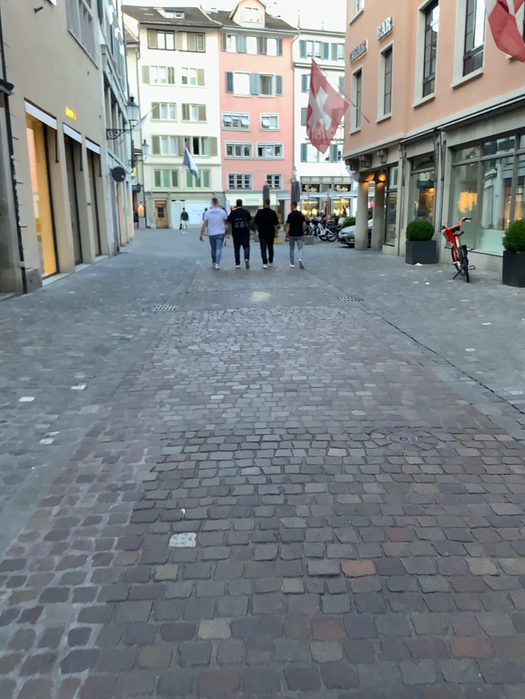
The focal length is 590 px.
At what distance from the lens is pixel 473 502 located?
103 inches

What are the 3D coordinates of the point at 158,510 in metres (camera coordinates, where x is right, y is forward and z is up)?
(-0.46, 2.62, -0.76)

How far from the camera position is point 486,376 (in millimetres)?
4699

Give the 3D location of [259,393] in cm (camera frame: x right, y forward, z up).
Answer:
(-1, 436, -38)

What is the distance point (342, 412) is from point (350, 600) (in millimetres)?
2007

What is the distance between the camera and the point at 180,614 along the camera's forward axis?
191 centimetres

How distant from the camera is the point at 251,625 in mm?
1844

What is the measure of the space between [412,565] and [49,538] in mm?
1462

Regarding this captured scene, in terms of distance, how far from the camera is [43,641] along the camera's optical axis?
1818 mm

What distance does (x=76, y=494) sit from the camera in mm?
2812

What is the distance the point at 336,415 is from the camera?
3857mm

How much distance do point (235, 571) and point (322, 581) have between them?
0.32m

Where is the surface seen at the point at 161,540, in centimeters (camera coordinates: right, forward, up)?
(-40, 237, -80)

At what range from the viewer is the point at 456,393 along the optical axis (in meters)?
4.29

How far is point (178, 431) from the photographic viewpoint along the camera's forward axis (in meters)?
3.61

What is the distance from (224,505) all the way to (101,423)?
4.79ft

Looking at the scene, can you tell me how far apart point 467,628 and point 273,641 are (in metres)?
0.61

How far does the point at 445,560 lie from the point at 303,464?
3.34ft
